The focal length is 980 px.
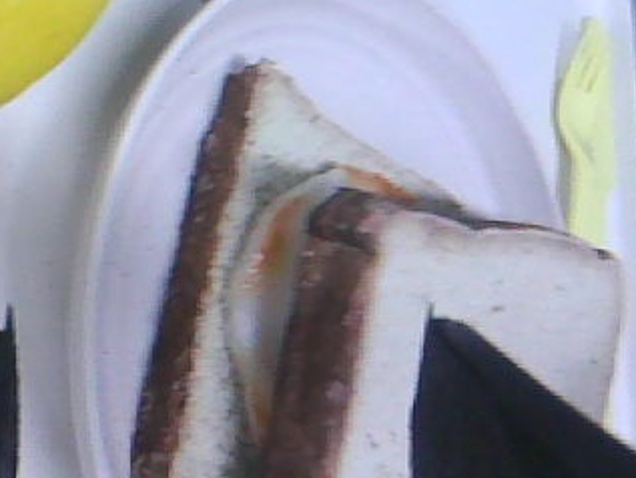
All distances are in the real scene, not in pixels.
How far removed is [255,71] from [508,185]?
14.3cm

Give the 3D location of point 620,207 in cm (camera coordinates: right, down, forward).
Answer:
(12.6, -1.4, 43.0)

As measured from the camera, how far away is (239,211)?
23.5 centimetres

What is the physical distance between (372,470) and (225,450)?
0.033 m

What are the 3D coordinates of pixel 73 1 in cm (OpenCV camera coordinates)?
(-4.2, -4.1, 16.4)

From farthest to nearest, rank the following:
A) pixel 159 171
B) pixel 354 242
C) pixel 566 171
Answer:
pixel 566 171
pixel 159 171
pixel 354 242

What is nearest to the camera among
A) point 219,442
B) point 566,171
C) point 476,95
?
point 219,442

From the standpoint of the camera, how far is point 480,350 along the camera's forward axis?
0.110 m

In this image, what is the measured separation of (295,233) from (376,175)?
0.046 meters

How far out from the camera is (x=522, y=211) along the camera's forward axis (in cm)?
36.5

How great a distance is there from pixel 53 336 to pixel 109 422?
0.026 m

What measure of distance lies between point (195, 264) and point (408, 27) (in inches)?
4.92

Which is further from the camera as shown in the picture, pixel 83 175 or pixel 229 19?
pixel 229 19

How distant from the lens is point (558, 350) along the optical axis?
0.283m

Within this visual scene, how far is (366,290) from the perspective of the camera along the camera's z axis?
0.208 m

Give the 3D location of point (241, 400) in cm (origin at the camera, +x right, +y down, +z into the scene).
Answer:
(-1.8, 3.7, 23.2)

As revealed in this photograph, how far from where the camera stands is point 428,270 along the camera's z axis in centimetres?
22.3

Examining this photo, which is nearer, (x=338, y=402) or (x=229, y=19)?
(x=338, y=402)

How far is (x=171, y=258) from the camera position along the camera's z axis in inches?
9.88

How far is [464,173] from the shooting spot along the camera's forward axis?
35.5 cm

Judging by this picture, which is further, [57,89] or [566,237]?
[566,237]

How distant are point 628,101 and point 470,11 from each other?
10.5cm

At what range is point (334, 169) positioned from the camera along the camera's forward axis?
0.254m
